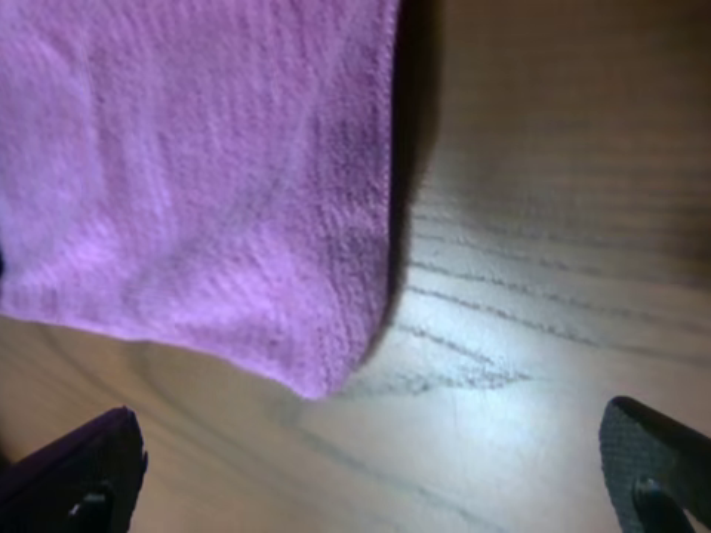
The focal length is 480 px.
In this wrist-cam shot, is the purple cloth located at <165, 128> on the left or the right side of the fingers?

left

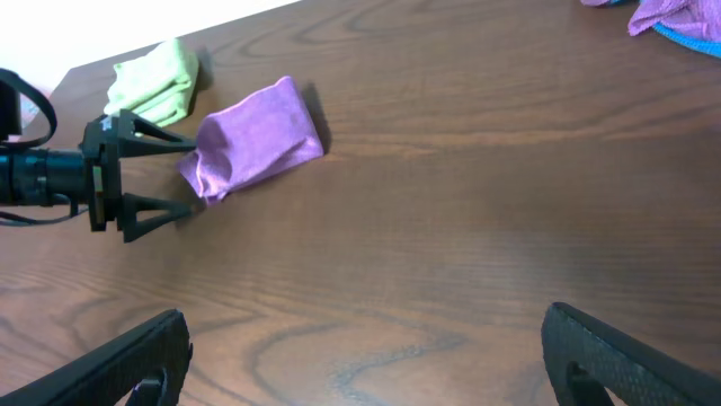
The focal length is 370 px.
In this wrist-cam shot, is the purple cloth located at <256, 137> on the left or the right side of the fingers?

left

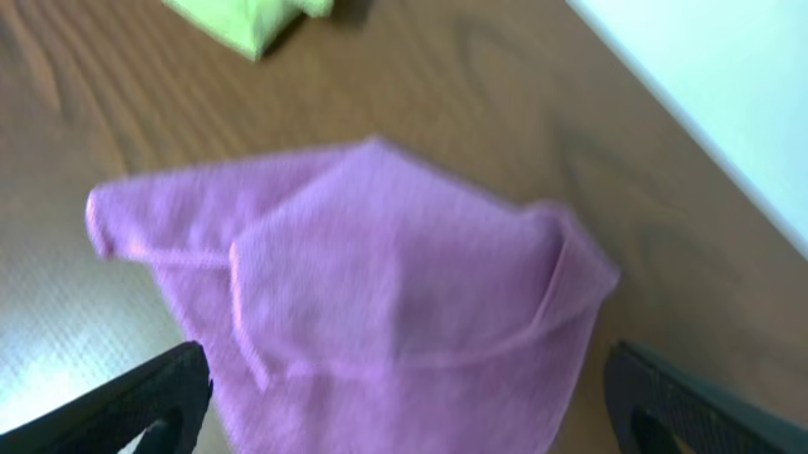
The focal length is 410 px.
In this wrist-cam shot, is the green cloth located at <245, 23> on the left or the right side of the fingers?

left

